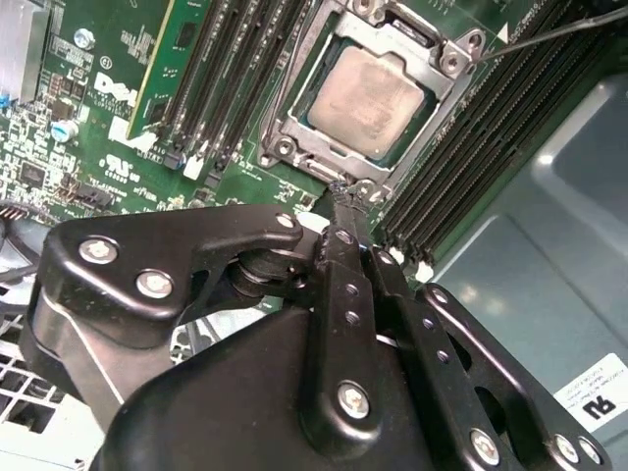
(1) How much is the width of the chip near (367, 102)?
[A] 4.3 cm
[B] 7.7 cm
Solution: [A]
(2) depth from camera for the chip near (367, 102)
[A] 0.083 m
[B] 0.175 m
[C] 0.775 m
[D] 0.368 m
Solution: [B]
